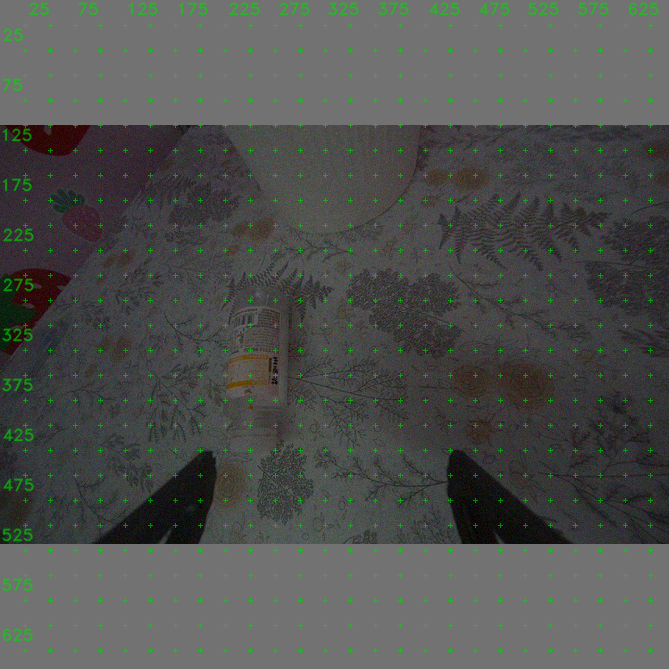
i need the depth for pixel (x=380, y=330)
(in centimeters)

Approximately 25.6 cm.

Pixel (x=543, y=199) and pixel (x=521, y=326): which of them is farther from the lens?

It would be pixel (x=543, y=199).

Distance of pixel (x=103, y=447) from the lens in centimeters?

Looks like 29.4 cm.

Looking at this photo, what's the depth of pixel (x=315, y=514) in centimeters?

Approximately 21.2 cm.

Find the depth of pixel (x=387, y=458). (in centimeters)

21.3 cm, roughly.

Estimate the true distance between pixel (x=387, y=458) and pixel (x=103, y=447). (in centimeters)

My estimate is 34.4 cm.

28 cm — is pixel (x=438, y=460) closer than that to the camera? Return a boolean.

true

